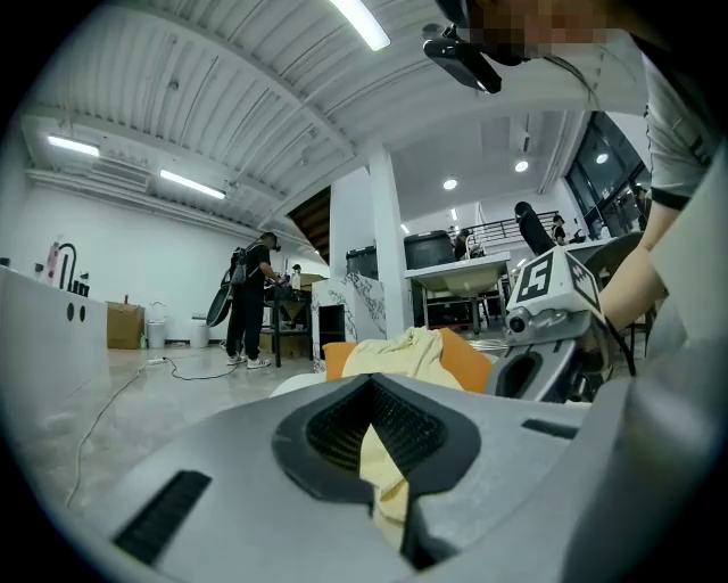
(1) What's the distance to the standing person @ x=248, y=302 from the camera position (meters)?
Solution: about 1.509 meters
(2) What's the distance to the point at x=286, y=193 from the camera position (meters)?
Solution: about 2.909 meters
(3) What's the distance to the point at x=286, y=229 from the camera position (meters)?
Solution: about 3.854 meters
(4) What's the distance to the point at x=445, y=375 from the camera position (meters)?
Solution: about 0.386 meters
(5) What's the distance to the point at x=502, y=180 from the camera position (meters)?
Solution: about 5.065 meters
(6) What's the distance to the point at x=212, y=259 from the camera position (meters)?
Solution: about 2.921 meters
